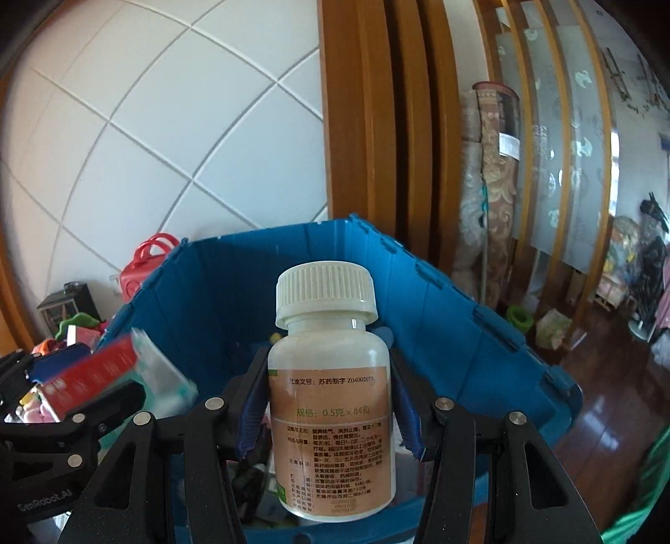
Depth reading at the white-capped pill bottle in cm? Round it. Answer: ~8 centimeters
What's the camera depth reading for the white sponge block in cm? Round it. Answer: white sponge block not found
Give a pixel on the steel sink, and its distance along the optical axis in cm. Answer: not in view
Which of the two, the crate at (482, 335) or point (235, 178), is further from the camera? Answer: point (235, 178)
